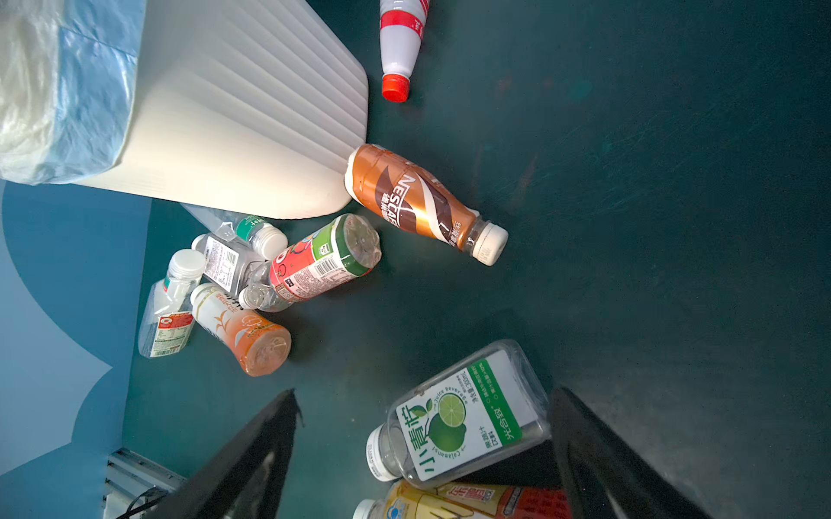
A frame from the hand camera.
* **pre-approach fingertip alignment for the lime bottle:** Right 1.7 inches, then down 4.7 inches.
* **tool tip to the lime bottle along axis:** 2.9 inches.
